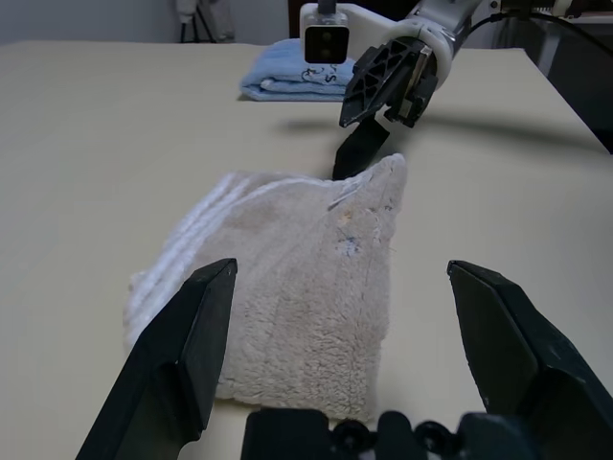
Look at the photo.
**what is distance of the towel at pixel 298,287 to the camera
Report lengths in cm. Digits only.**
18.5

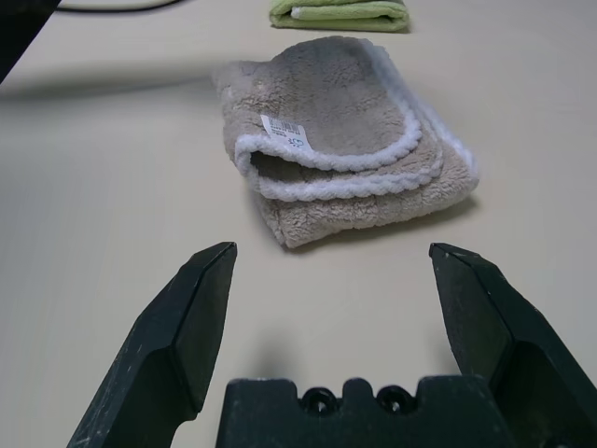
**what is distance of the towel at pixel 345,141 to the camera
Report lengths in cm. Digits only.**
20.5

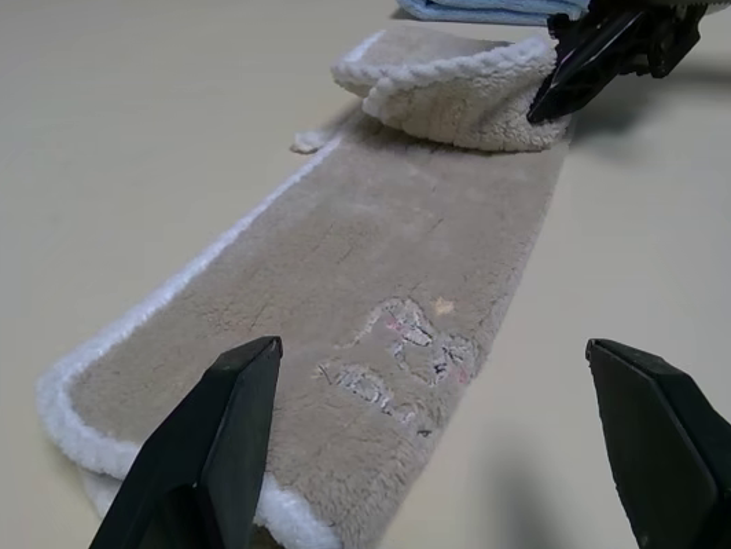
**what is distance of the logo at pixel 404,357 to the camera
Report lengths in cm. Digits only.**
18.3

